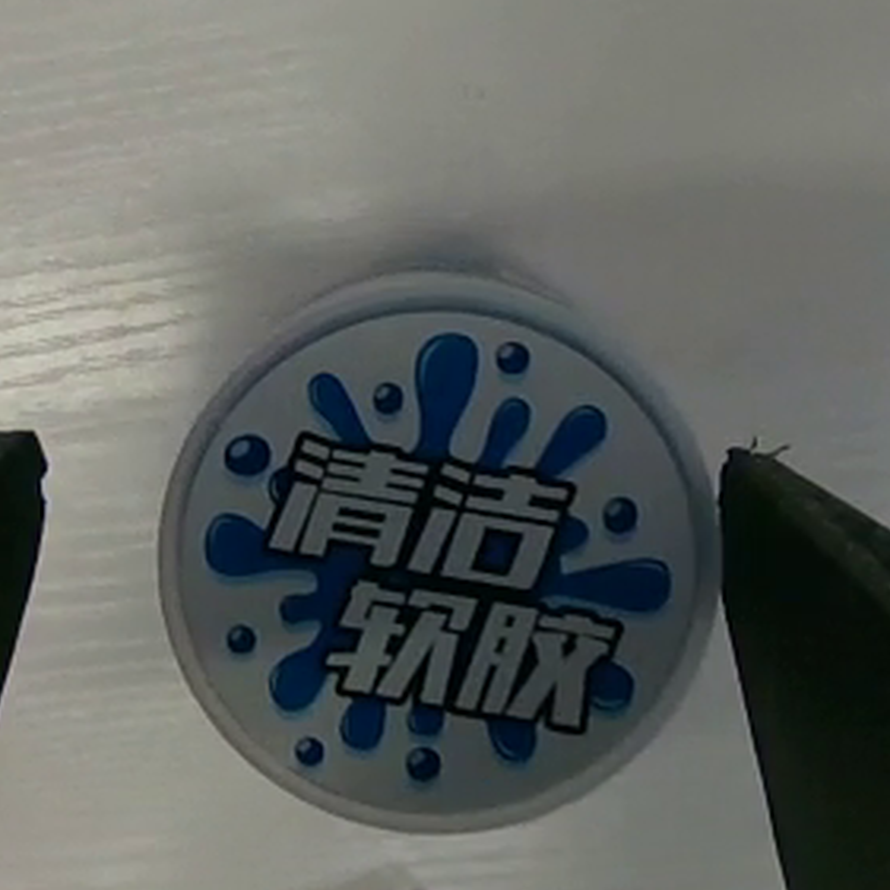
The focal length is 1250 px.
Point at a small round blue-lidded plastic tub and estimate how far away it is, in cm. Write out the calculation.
Position in the image: (438, 521)
Endpoints: (244, 754), (634, 364)
Size in pixels = √((634 - 244)² + (754 - 364)²) = 552 px
Physical size ≈ 6.2 cm
Distance = focal length × physical size / size in pixels = 1250 × 6.2 / 552 = 14.0 cm
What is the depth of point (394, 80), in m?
0.201
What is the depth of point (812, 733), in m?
0.112
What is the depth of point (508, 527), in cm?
13.8
